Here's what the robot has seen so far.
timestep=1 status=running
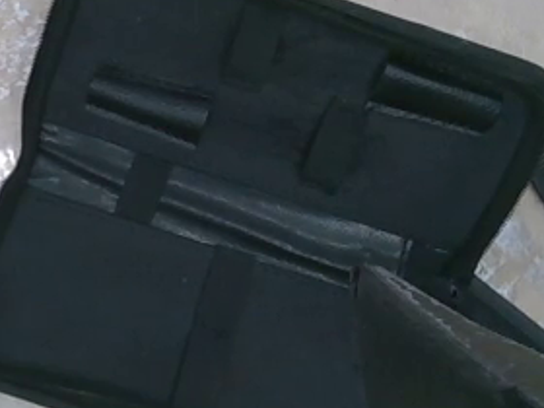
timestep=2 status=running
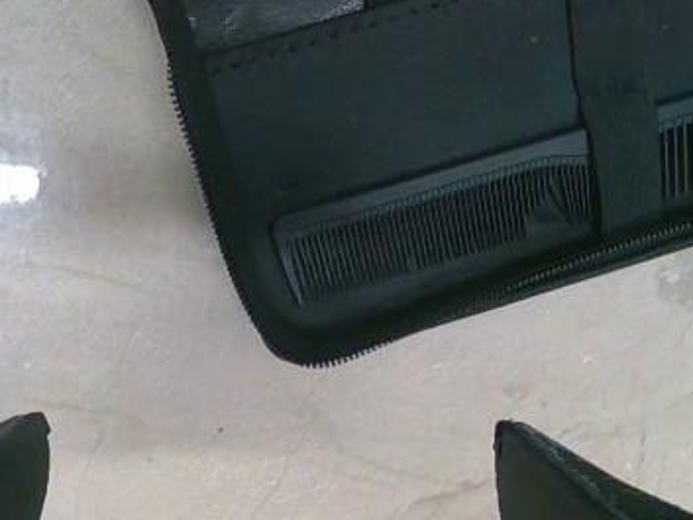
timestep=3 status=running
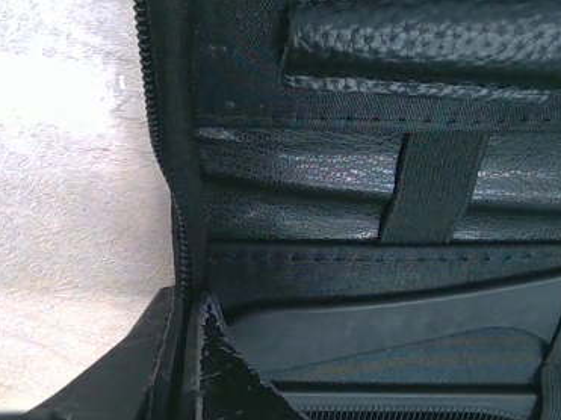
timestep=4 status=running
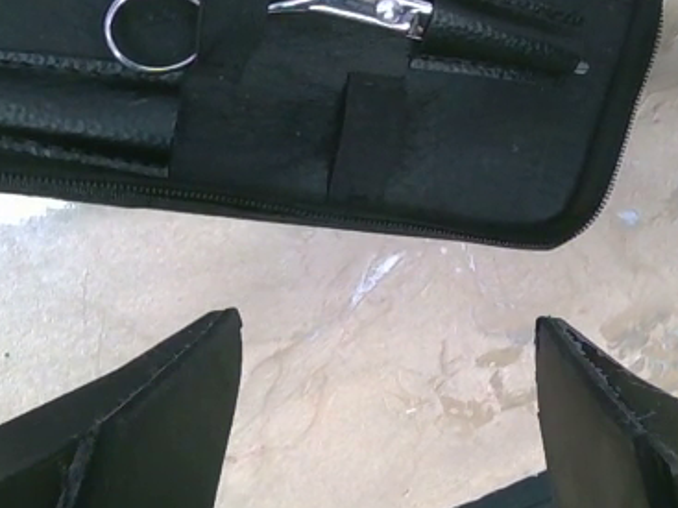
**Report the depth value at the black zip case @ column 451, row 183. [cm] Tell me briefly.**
Depth: 23.2 cm.

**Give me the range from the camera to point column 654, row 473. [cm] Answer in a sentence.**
I'd say 7.3 cm.

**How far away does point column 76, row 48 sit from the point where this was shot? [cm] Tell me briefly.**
Approximately 19.4 cm.

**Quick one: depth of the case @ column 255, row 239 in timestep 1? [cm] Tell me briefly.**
Depth: 35.4 cm.

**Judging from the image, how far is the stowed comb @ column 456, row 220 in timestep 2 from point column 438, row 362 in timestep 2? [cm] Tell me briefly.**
roughly 5.2 cm

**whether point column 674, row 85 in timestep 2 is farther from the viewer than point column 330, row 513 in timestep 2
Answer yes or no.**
no

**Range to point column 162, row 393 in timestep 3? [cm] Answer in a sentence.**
It's about 8.4 cm away.

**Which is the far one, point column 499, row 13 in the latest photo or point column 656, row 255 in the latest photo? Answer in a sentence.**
Point column 656, row 255 in the latest photo is farther.

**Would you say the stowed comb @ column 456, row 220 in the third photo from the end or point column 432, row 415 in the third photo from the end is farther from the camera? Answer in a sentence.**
Point column 432, row 415 in the third photo from the end is more distant.

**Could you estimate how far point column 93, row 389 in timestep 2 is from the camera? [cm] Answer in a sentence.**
Its depth is about 22.3 cm.

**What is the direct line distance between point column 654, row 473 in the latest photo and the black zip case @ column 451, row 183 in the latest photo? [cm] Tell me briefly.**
Roughly 16.6 cm in a straight line.

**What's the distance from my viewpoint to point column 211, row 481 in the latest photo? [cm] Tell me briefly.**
13.1 cm, roughly.

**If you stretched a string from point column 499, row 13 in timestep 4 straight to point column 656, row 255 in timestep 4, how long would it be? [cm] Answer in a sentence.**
That's roughly 12.6 cm.

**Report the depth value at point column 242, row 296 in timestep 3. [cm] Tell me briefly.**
Around 14.8 cm.

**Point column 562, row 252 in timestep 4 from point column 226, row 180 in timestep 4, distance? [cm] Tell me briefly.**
Roughly 13.0 cm in a straight line.

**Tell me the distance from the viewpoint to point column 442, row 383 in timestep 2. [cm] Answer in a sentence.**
The depth is 24.6 cm.

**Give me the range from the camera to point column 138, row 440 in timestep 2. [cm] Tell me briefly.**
Somewhere near 23.3 cm.

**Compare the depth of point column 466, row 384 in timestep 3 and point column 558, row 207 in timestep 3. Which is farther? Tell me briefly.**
point column 466, row 384 in timestep 3

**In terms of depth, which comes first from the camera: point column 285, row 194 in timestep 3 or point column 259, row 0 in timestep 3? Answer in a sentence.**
The closer one is point column 259, row 0 in timestep 3.

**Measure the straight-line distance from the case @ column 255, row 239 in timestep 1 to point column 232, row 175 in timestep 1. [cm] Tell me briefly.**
About 3.1 cm, straight-line.

